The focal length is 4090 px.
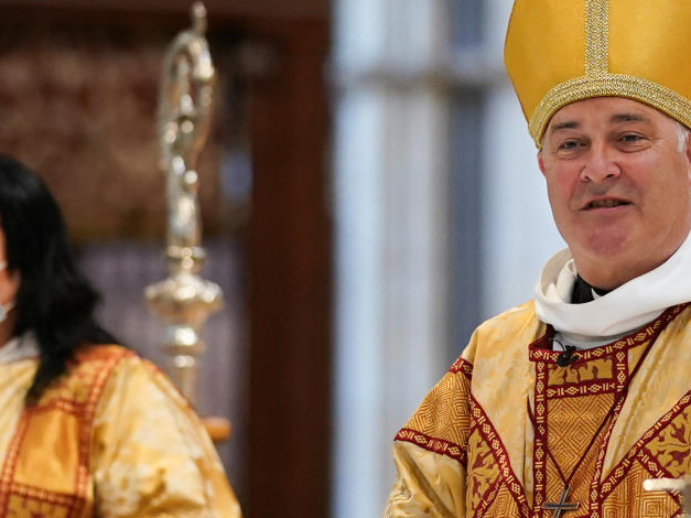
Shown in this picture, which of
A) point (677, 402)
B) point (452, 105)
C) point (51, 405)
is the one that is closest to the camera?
point (677, 402)

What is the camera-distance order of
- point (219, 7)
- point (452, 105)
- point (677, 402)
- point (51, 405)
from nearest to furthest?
point (677, 402) → point (51, 405) → point (219, 7) → point (452, 105)

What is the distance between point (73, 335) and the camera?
9014 mm

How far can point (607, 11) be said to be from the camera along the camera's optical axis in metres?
6.83

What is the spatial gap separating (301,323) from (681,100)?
12.1m

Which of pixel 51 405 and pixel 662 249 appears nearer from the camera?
pixel 662 249

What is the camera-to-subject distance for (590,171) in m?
6.55

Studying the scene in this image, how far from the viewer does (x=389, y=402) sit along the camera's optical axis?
23009 millimetres

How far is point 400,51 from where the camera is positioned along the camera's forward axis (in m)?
23.8

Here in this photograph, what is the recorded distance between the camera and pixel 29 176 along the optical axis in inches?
356

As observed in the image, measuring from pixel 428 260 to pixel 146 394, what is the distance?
1480cm

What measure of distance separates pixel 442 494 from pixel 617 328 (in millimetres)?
438

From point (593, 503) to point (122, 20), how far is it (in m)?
12.7

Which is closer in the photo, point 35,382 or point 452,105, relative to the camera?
point 35,382

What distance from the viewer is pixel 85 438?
28.7 feet

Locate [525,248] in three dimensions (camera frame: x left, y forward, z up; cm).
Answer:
(-102, 2333, 6)

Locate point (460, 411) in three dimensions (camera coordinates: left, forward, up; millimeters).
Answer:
(-197, 7021, -262)

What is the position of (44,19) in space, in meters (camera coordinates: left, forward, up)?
(1.39, 18.93, 1.10)

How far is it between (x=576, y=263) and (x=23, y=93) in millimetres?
12331

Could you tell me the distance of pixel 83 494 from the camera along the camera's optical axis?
866 cm

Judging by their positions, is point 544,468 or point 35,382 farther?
point 35,382

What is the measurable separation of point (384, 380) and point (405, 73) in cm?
186

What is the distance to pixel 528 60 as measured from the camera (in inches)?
275
